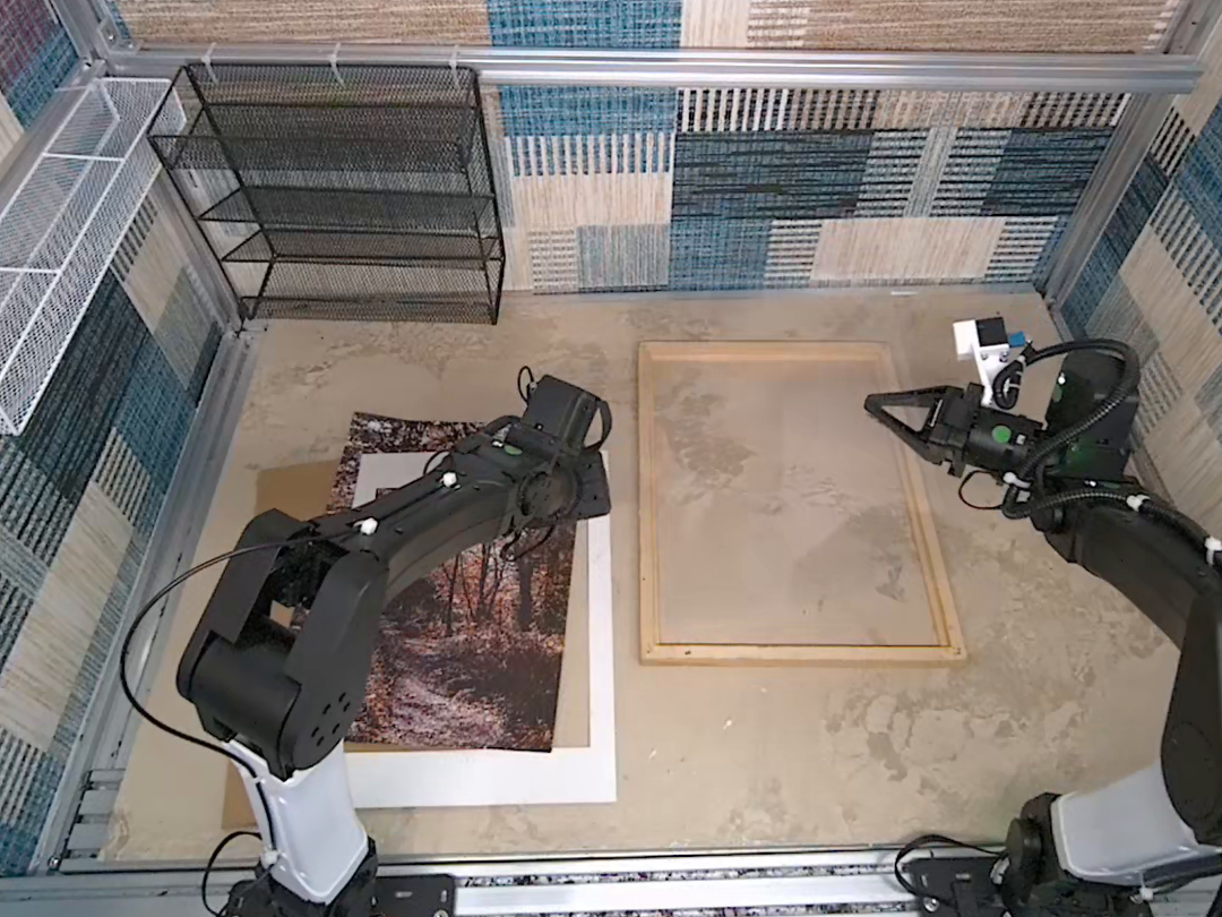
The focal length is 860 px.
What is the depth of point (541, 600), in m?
0.938
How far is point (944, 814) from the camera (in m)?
0.809
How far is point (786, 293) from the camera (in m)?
1.271
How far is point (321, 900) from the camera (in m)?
0.627
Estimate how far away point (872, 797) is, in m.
0.821
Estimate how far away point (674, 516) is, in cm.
101.0
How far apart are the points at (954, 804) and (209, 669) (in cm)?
68.5
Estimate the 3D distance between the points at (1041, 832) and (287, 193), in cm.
106.9
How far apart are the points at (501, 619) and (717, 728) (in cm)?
25.1
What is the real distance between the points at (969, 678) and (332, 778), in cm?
63.8
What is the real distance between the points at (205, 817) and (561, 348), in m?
0.666
